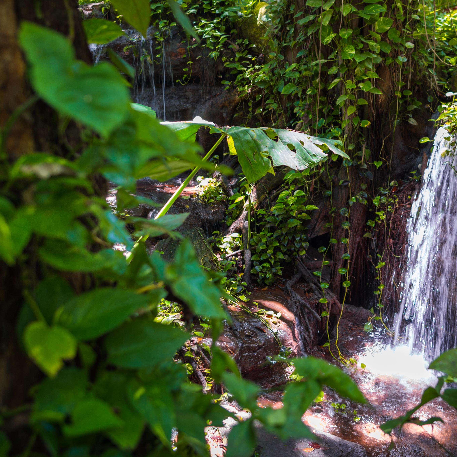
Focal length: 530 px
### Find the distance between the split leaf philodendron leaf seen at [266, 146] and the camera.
1.74 meters

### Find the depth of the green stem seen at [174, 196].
1.41 meters

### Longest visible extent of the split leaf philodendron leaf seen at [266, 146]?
0.65 meters

